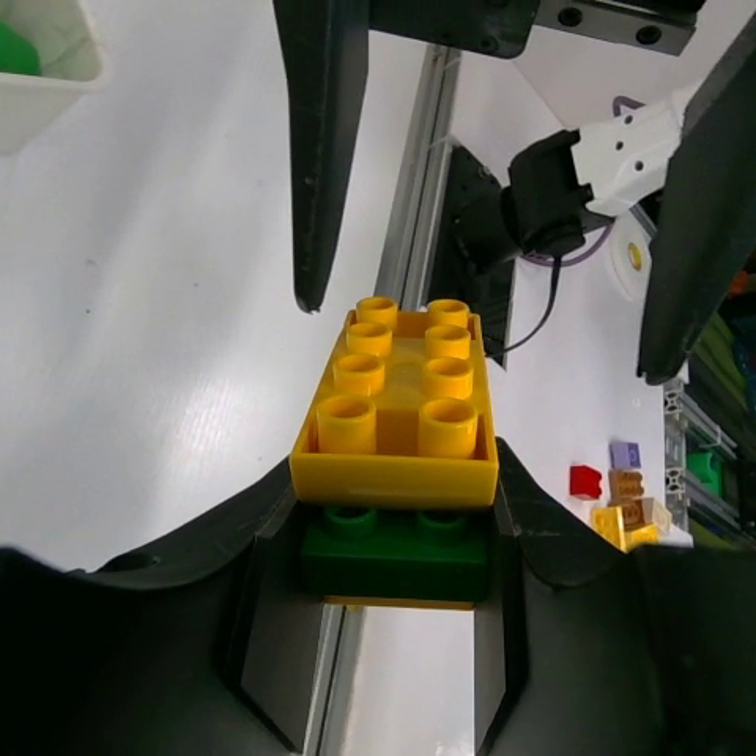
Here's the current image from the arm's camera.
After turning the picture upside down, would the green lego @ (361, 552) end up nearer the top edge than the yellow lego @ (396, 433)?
yes
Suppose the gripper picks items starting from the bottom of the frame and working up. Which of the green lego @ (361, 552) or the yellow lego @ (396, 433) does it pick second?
the yellow lego
